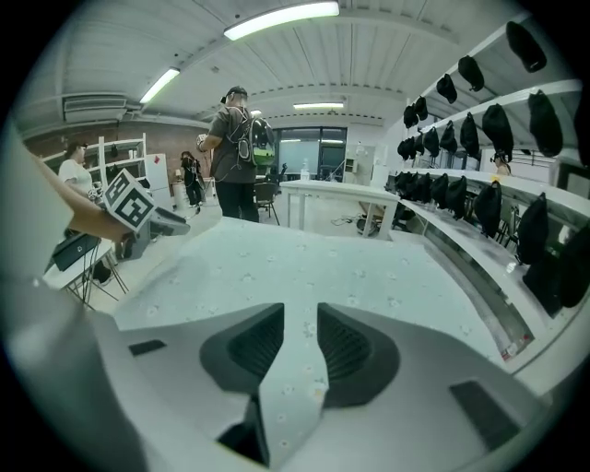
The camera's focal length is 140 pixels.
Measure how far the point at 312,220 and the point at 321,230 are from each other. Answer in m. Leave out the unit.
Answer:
0.5
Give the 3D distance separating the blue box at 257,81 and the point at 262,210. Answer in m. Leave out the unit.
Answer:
not in view
